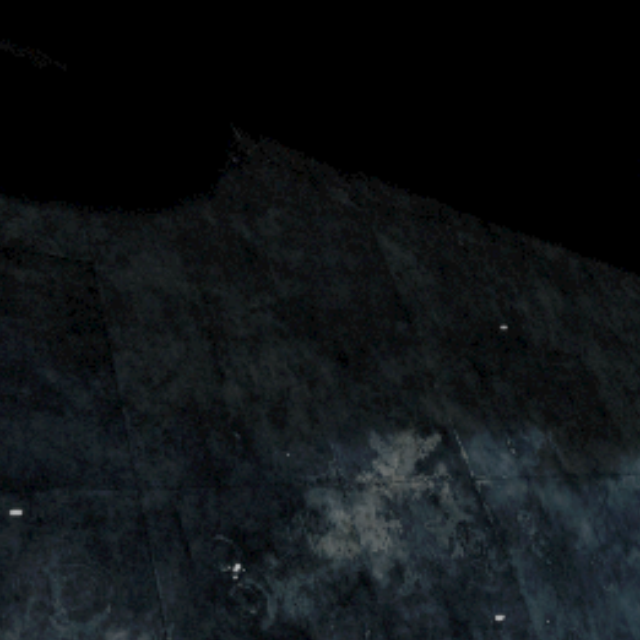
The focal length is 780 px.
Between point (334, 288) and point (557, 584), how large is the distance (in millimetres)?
2483

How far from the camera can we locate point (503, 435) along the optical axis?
18.9ft

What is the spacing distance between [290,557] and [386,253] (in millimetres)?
2915

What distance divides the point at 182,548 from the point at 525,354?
4.09 meters

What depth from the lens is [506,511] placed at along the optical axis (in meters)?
5.23

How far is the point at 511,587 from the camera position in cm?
480

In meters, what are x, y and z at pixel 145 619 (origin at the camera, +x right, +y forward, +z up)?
(-0.69, 3.19, -1.21)

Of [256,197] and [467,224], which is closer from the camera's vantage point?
[256,197]

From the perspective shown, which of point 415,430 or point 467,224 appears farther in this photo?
point 467,224

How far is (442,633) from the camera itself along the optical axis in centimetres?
420

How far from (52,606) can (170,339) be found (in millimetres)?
1529

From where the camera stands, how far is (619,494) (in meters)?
6.41

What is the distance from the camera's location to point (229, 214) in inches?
200

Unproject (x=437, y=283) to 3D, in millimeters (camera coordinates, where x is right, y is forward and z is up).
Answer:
(983, 6405, 306)

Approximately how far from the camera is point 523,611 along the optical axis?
475 centimetres

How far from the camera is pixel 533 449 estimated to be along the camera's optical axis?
5907 millimetres

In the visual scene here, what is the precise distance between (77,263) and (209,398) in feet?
3.13

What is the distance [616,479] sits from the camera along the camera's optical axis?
21.4 feet

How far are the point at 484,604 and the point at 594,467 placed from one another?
230 centimetres

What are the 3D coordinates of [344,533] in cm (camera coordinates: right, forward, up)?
(14, 416, -113)
